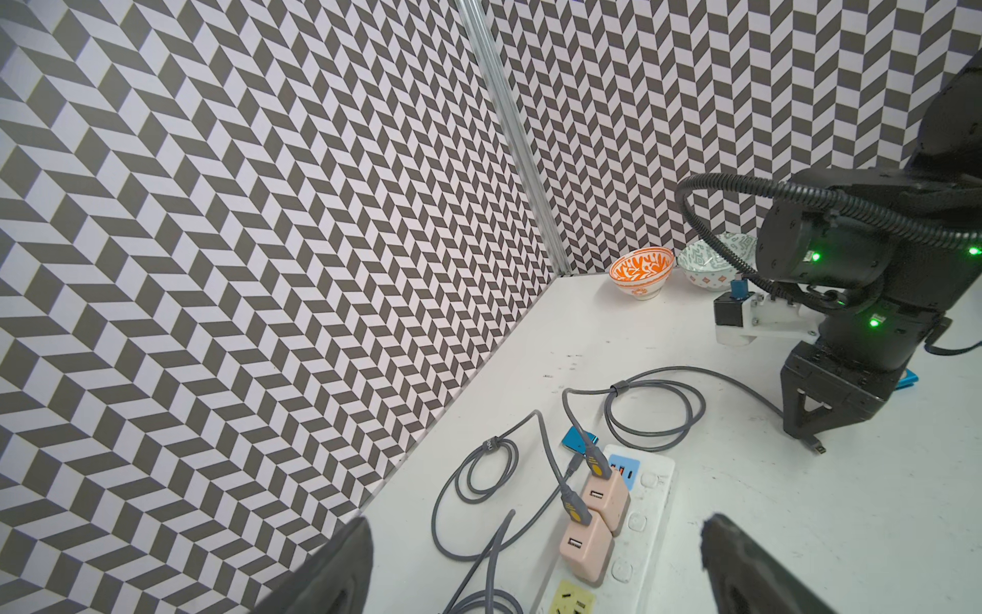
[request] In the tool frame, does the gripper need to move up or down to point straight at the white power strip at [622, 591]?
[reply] Down
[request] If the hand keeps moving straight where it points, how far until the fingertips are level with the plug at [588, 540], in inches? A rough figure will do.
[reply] 5 in
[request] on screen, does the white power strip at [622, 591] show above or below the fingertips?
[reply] Below
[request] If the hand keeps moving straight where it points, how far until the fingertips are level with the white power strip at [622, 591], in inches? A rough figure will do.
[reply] 4 in
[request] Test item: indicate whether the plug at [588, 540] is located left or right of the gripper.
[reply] Right
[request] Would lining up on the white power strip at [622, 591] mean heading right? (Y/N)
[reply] Y
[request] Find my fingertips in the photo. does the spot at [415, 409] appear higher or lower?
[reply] Higher
